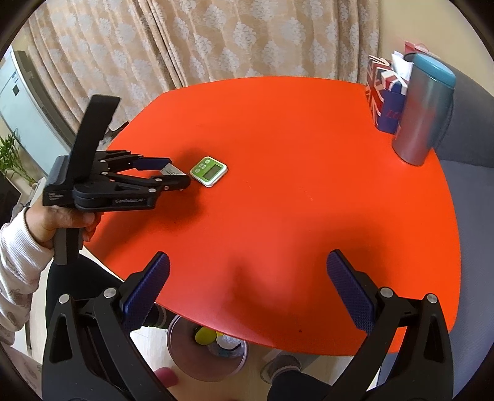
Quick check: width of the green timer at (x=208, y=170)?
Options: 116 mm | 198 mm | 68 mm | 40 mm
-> 40 mm
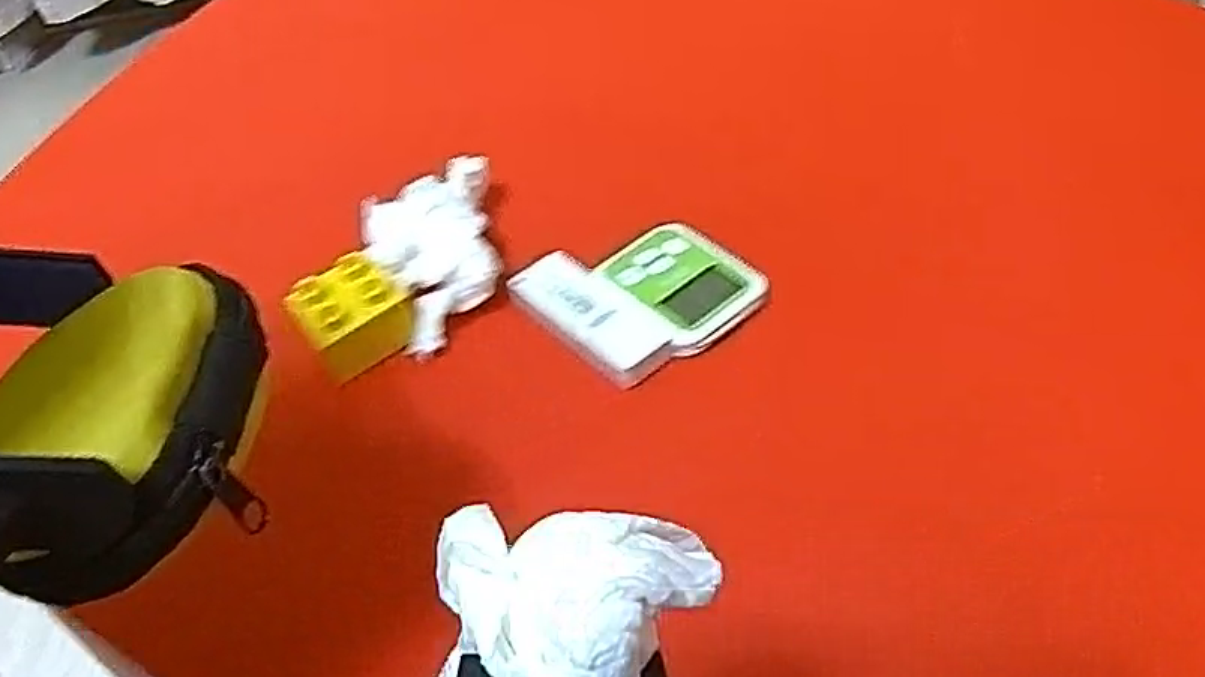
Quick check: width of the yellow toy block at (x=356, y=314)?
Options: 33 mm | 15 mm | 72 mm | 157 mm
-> 33 mm
